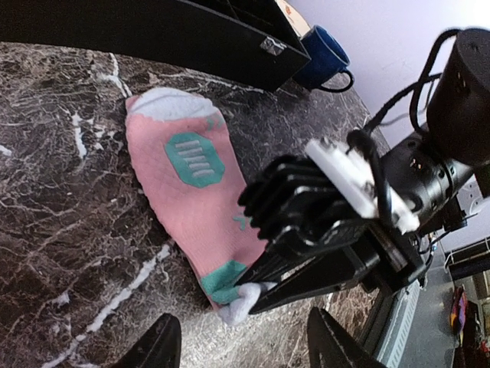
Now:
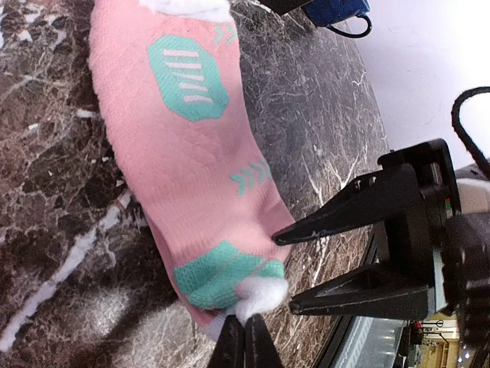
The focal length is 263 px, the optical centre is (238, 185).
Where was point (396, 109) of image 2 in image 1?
hidden
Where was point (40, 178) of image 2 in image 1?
[120, 229]
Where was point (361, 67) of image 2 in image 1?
[364, 112]
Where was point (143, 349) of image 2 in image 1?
[187, 338]
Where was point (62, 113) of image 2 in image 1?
[129, 192]
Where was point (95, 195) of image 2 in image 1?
[154, 238]
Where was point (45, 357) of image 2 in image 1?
[121, 337]
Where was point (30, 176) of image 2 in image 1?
[114, 228]
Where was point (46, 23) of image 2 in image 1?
[109, 137]
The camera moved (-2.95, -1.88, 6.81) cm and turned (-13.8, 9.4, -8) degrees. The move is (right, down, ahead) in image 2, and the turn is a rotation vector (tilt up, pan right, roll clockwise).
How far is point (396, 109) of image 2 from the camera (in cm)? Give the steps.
Same point in image 1: hidden, so can't triangulate
Depth by eye: about 60.9 cm
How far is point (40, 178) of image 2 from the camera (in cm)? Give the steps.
Same point in image 1: (120, 229)
Lens distortion: too large to triangulate
Depth by eye: about 8.1 cm
